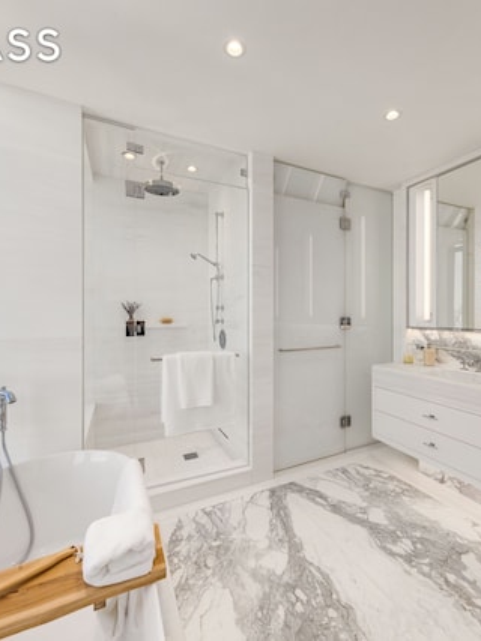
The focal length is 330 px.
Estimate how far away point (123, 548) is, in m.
0.983
